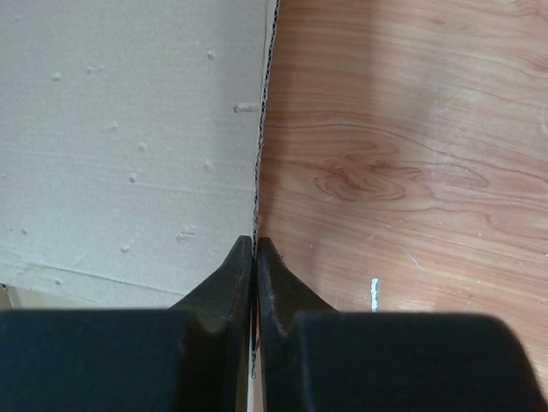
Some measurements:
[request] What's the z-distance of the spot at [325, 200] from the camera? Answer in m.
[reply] 0.208
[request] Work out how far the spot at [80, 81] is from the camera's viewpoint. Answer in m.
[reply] 0.199
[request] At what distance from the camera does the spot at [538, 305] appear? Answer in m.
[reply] 0.201
